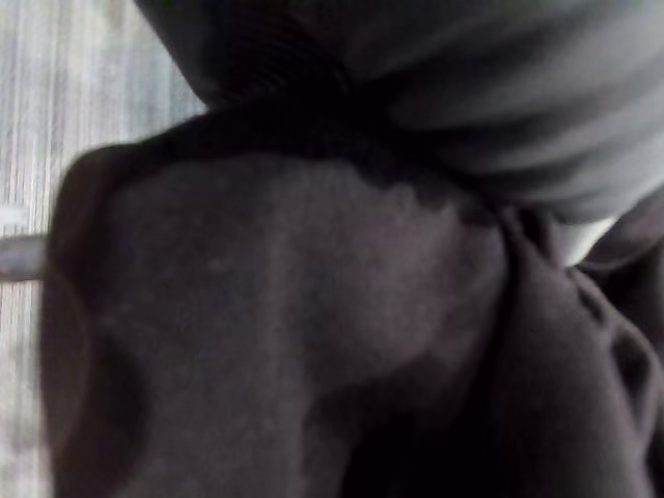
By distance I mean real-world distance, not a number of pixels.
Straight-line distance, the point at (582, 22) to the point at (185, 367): 7.2 cm.
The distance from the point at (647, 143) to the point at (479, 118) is 2.7 cm.
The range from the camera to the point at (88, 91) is 49.4 cm.
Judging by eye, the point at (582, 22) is 3.8 cm from the camera.
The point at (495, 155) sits 5.7 cm from the camera.
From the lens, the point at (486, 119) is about 5.3 cm away.
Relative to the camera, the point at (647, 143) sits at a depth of 5.0 cm.
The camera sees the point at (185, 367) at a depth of 5.0 cm.
